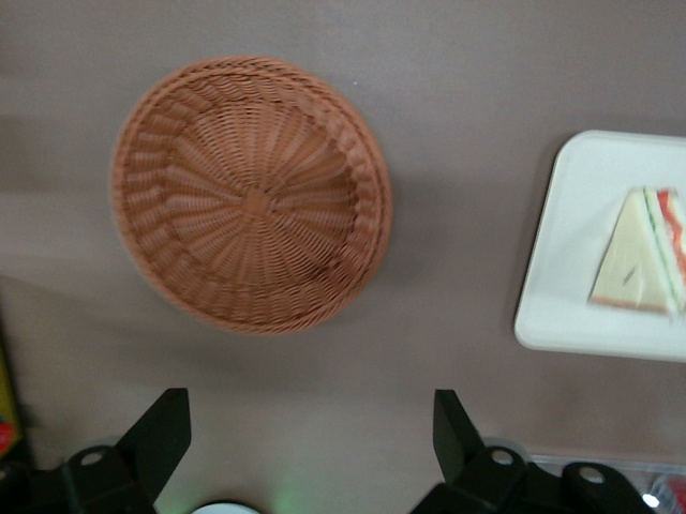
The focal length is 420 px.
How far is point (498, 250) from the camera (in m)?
0.50
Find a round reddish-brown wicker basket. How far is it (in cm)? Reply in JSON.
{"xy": [251, 187], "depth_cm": 46.8}
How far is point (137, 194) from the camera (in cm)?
44.4
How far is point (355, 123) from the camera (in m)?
0.39
